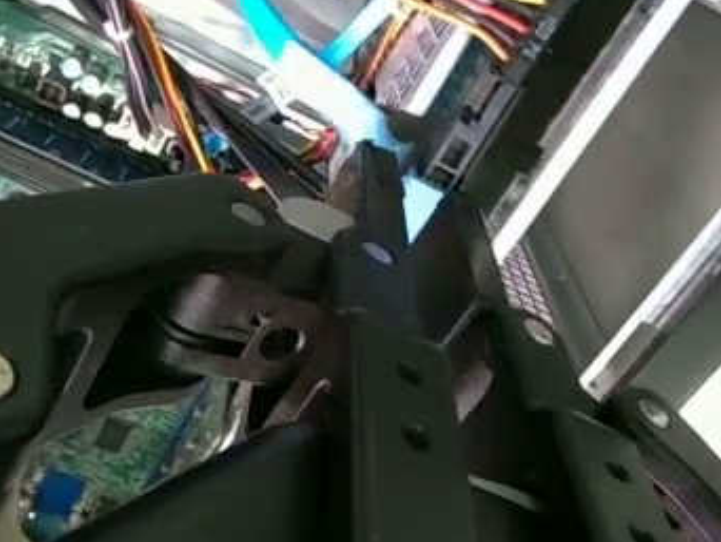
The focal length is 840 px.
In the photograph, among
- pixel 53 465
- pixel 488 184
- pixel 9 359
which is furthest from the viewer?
pixel 53 465

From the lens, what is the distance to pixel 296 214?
125 millimetres

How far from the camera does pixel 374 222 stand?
132 millimetres

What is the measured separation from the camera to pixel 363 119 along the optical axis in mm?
169

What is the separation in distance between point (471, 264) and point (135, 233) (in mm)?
61

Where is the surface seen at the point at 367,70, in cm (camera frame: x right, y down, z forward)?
(0.2, -6.8, 28.3)

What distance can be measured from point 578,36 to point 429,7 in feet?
0.125

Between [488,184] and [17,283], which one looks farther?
[488,184]

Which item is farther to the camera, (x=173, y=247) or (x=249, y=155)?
(x=249, y=155)

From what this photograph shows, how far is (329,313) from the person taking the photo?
0.357 feet

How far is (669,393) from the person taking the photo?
0.749 ft

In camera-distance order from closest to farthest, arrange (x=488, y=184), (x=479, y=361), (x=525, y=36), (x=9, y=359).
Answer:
(x=9, y=359) → (x=479, y=361) → (x=525, y=36) → (x=488, y=184)

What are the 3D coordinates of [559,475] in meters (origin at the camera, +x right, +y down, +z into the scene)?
(0.022, 0.023, 0.093)

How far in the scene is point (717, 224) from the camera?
0.691 feet

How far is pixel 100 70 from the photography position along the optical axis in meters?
0.336

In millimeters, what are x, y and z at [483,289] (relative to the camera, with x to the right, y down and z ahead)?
(19, 3, 131)

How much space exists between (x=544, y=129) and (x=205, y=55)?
0.186 metres

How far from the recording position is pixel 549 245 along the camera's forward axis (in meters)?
0.341

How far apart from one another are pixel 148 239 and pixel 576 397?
0.061 meters

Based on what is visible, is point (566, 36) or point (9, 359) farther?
point (566, 36)

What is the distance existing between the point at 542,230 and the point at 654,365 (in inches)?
5.32

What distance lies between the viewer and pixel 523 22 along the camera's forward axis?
0.193 m
